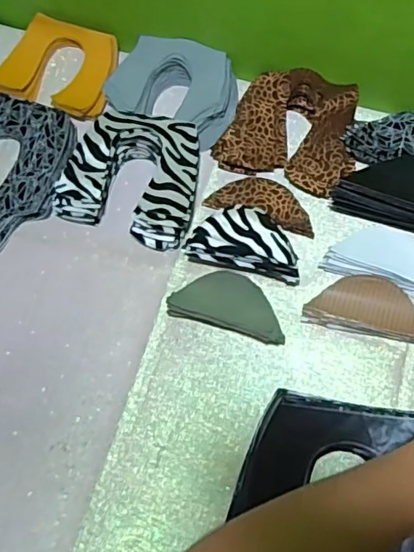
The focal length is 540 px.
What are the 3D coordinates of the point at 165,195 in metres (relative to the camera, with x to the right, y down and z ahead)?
(-0.046, -0.092, 0.593)

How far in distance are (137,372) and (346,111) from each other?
0.369 m

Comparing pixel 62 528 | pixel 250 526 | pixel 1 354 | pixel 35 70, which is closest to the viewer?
pixel 250 526

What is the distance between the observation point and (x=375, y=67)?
59.6cm

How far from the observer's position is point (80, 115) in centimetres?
66.2

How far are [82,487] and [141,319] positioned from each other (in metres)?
0.167

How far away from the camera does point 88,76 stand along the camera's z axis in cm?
67.6

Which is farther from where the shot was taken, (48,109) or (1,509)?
(48,109)

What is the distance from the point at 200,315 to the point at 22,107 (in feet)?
1.163

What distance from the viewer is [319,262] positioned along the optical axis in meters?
0.596

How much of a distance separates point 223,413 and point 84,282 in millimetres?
210

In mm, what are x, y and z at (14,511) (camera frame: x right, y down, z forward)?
(-179, 215, 553)

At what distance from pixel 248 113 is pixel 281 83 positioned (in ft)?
0.181

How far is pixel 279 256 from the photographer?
0.541 metres

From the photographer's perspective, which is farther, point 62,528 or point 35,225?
point 35,225

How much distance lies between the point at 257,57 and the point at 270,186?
0.571 feet

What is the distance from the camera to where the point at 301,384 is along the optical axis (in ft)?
1.837

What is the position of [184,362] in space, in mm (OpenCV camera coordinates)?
(-22, 86, 582)

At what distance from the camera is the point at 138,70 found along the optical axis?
2.141 feet

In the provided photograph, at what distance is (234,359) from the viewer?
57.5 centimetres

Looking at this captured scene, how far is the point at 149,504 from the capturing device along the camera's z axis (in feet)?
1.795

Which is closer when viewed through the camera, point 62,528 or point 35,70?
point 62,528

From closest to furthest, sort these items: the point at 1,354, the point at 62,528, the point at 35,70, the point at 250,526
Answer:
1. the point at 250,526
2. the point at 62,528
3. the point at 1,354
4. the point at 35,70
